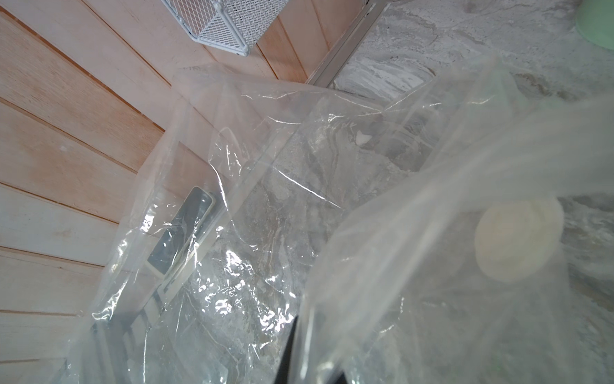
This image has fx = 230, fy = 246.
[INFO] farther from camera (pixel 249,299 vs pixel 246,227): Pixel 246,227.
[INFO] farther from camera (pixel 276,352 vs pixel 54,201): Pixel 54,201.
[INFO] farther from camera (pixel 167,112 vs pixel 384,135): Pixel 167,112.
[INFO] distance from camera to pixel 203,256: 31.1 cm.
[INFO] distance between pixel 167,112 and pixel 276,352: 30.9 cm.
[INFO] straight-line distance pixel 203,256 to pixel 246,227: 7.2 cm.
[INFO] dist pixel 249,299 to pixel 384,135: 22.8 cm.
